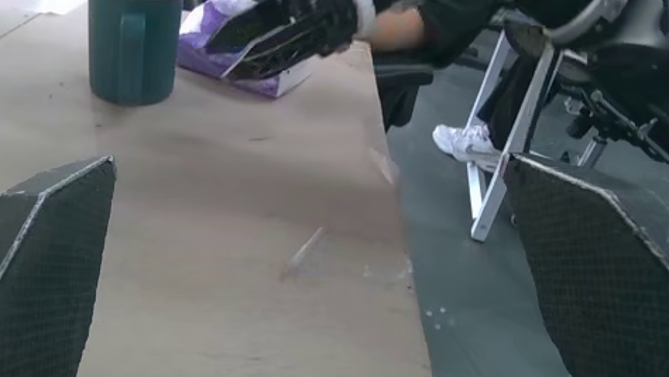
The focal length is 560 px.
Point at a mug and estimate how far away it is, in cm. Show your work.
Position in the image: (133, 10)
Edges: (89, 39), (177, 39)
Size in pixels = 177 - 89 = 88 px
Real size ≈ 6.5 cm
Depth = focal length × real size / size in pixels = 560 × 6.5 / 88 = 41.4 cm
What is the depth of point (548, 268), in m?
0.082
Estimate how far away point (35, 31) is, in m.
0.557
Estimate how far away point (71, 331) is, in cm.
7.8
